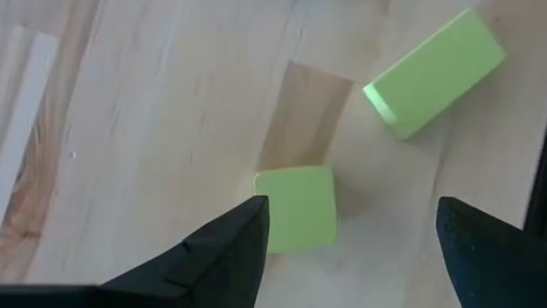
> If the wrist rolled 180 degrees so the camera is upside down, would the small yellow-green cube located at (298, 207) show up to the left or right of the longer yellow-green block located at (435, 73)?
Right.
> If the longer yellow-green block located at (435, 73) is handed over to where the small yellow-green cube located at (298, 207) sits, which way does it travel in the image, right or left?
Left.
